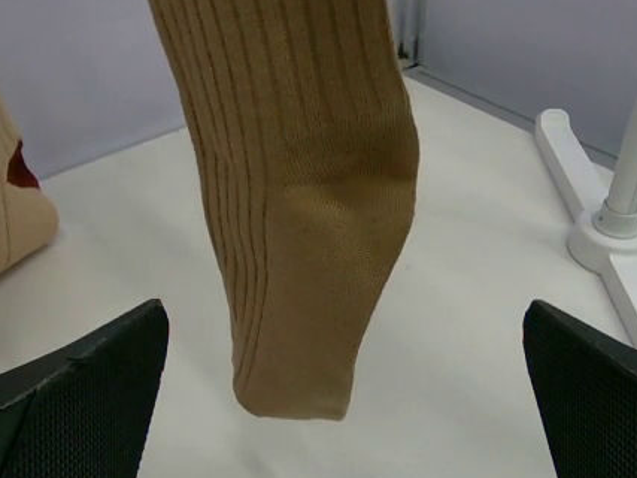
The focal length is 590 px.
> Suppose an object were set at the exact midpoint of the argyle sock seen at (15,217) and the tan sock seen at (346,178). Would it show up right of the argyle sock seen at (15,217) in the image?
Yes
> Someone who gets it right says the argyle sock seen at (15,217) is on which side of the gripper in the camera view, left or right?
Left
